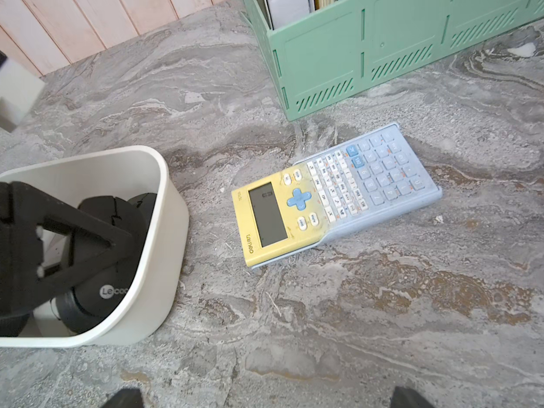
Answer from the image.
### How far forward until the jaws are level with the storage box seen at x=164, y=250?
15 centimeters.

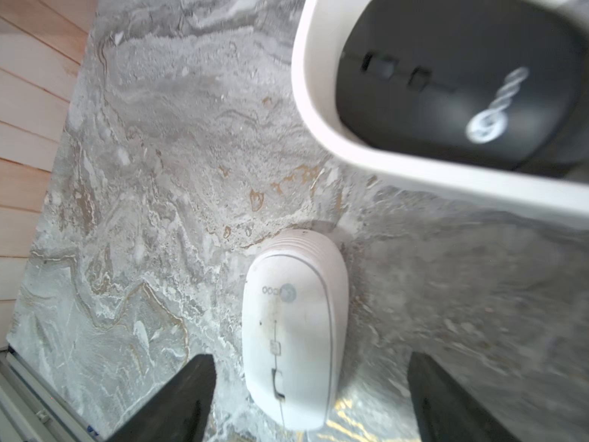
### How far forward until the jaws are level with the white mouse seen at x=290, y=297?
4 centimeters.

